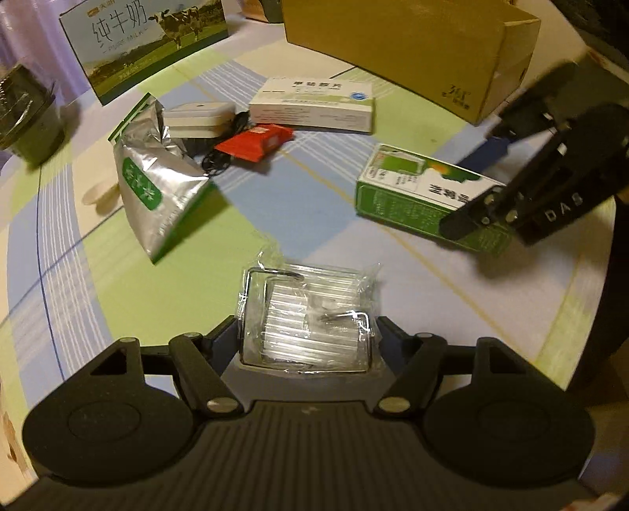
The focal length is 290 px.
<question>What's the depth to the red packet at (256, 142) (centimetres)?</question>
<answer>23.7 centimetres</answer>
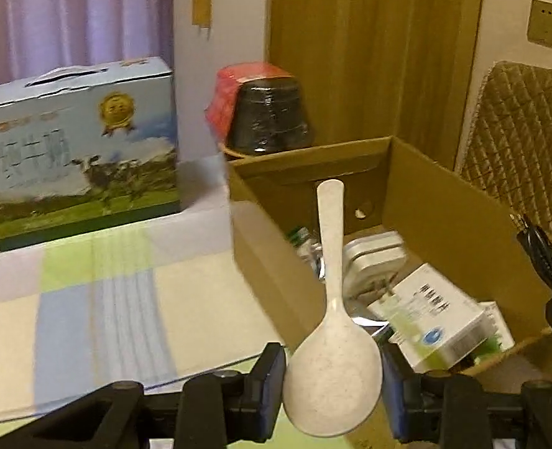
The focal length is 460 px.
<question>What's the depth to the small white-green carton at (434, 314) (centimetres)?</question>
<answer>35.1 centimetres</answer>
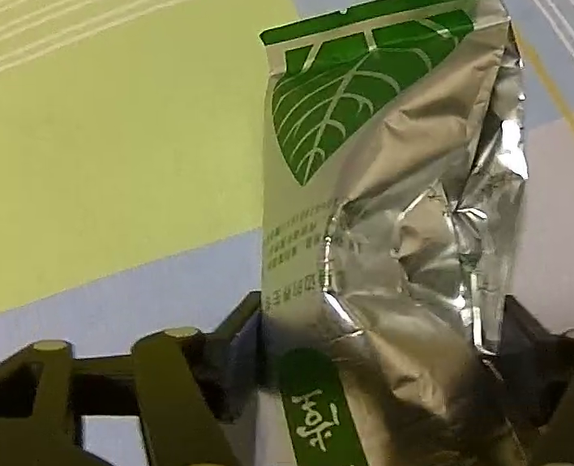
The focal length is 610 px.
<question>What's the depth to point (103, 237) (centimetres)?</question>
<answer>19.2 centimetres</answer>
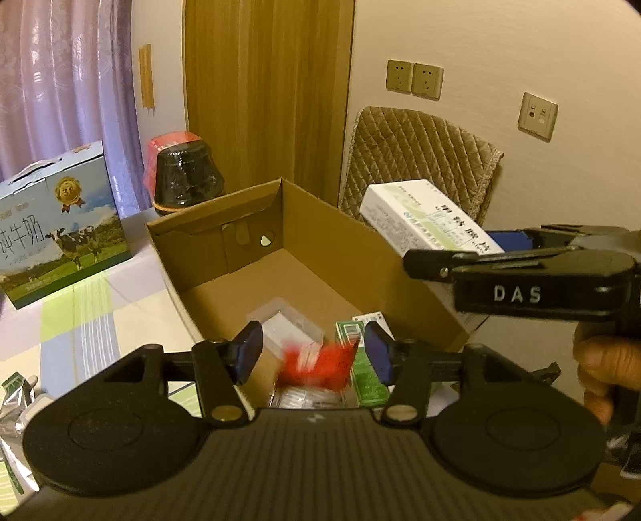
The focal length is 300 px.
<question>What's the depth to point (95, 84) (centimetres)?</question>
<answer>84.4 centimetres</answer>
